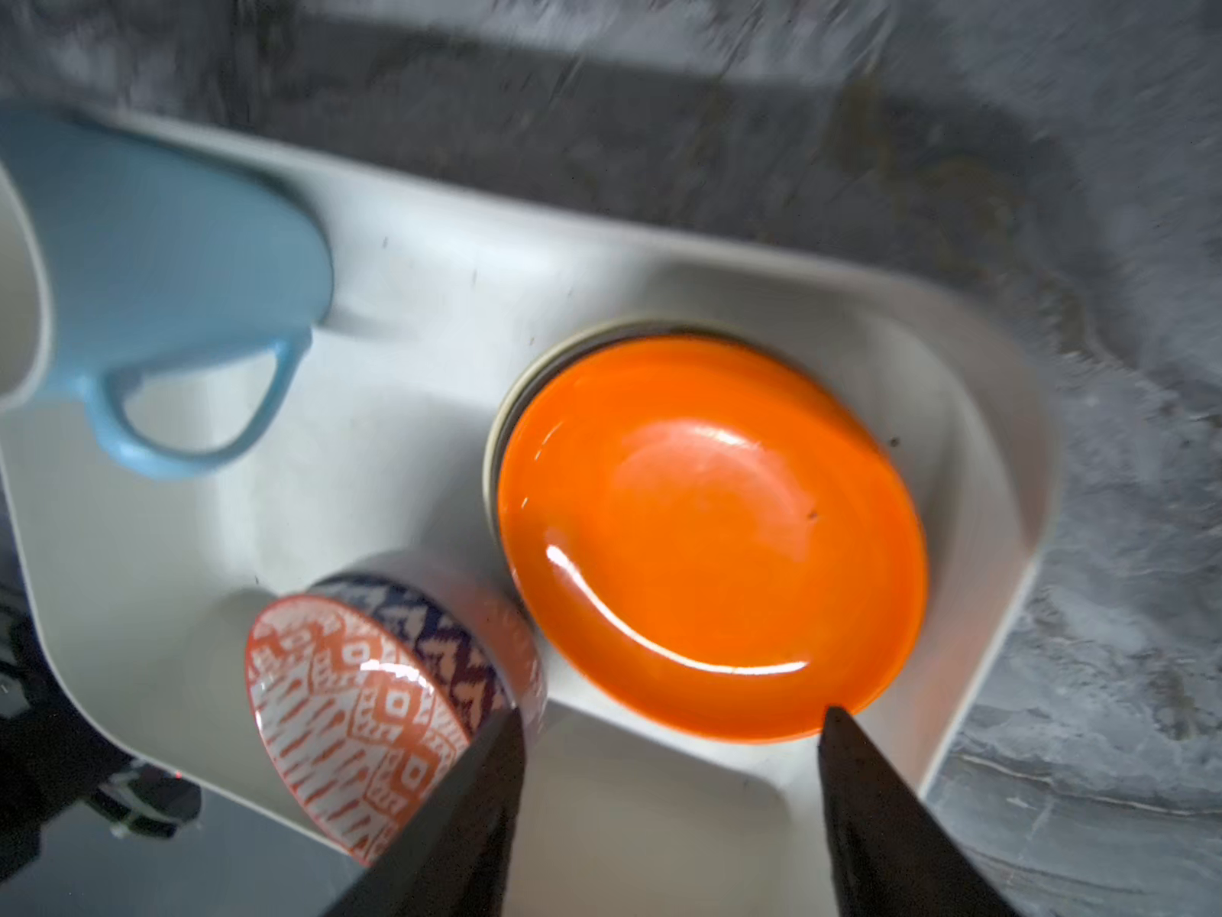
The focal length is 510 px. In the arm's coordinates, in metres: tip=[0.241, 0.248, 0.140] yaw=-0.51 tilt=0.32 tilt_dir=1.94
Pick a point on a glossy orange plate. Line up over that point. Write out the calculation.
Glossy orange plate: pixel (712, 536)
Going straight down, the gripper lands at: (731, 524)
Error right in the picture ≈ -0.007 m
Error up in the picture ≈ -0.005 m
Picture right, in the arm's axes = (cos(yaw), sin(yaw)) = (cos(-0.51), sin(-0.51)) = (0.873, -0.488)
Picture up, in the arm's axes = (-sin(yaw), cos(yaw)) = (0.488, 0.873)
Move = error right × picture right + error up × picture up = -0.007 × (0.873, -0.488) + (-0.005) × (0.488, 0.873) = (-0.009, -0.001) m
Goal = tip + move = (0.241, 0.248) + (-0.009, -0.001) = (0.232, 0.247) m
Length of the move = √((-0.009)² + (-0.001)²) = 0.009 m
Lined up before moving (within 0.02 m)? 0.009 < 0.02, so yes
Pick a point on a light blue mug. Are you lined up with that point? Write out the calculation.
Light blue mug: pixel (142, 265)
Going straight down, the gripper lands at: (731, 524)
Error right in the picture ≈ -0.176 m
Error up in the picture ≈ 0.084 m
Picture right, in the arm's axes = (cos(yaw), sin(yaw)) = (cos(-0.51), sin(-0.51)) = (0.873, -0.488)
Picture up, in the arm's axes = (-sin(yaw), cos(yaw)) = (0.488, 0.873)
Move = error right × picture right + error up × picture up = -0.176 × (0.873, -0.488) + 0.084 × (0.488, 0.873) = (-0.113, 0.159) m
Goal = tip + move = (0.241, 0.248) + (-0.113, 0.159) = (0.128, 0.407) m
Length of the move = √((-0.113)² + 0.159²) = 0.195 m
Lined up (within 0.02 m)? 0.195 ≥ 0.02, so no
